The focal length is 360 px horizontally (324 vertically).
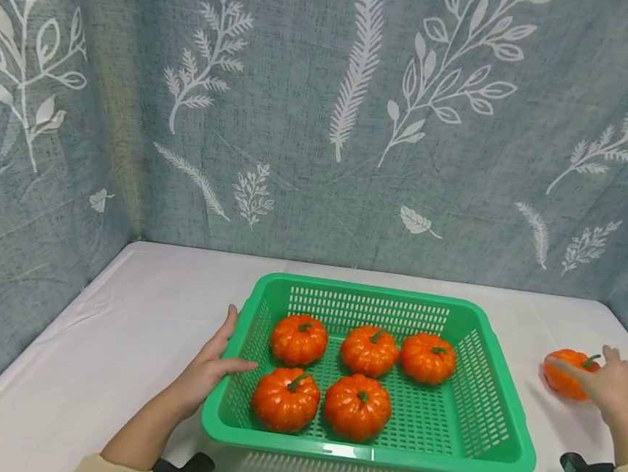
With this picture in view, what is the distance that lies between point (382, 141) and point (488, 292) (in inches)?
17.28

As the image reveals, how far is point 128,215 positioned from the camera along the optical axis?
27.90 inches

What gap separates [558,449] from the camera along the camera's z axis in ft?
1.502

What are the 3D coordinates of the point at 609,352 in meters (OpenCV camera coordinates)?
(0.428, 0.186, 0.488)

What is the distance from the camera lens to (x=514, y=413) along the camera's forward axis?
38.8 centimetres

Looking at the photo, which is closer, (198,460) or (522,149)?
(198,460)

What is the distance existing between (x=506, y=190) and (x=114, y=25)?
0.645 m

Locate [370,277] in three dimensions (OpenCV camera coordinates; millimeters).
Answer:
(113, 91, 711)

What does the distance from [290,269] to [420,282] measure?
267 millimetres

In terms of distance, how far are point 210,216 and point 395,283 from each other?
38.2cm

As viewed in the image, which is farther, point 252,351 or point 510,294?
point 510,294

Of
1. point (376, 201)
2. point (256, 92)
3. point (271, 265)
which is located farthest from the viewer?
point (271, 265)

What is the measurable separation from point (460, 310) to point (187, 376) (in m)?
0.384

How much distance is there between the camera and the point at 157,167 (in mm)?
640

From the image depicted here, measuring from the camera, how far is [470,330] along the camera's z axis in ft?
1.721

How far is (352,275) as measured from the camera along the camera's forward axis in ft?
2.355

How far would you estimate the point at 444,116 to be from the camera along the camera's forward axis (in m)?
0.540

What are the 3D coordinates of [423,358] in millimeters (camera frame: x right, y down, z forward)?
(157, 194, 500)

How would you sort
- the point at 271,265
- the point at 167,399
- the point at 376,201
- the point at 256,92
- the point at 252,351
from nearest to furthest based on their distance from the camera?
the point at 167,399, the point at 252,351, the point at 256,92, the point at 376,201, the point at 271,265

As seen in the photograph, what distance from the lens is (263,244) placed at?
0.716 metres

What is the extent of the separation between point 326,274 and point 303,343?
228 millimetres

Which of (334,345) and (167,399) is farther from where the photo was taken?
(334,345)

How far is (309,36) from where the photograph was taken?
1.581 ft
